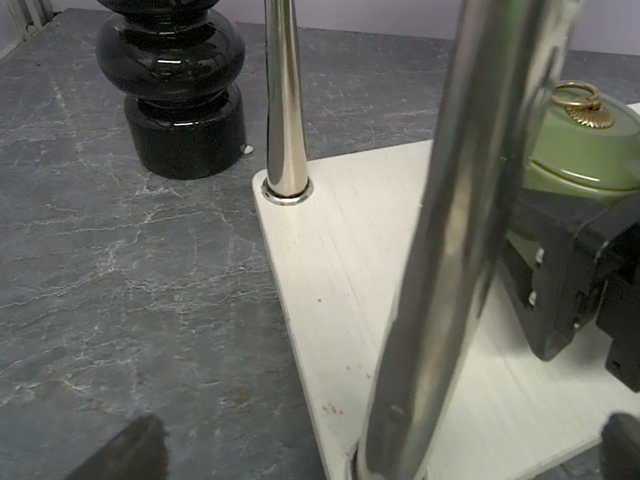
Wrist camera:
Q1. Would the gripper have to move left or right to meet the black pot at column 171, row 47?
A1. Left, judging by the image.

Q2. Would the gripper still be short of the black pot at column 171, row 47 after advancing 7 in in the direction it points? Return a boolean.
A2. true

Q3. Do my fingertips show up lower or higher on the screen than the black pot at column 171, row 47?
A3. The fingertips are lower in the picture.

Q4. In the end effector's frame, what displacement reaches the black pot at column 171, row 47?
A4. It's 5.4 in to the left, 1.2 in up and 9.9 in forward.

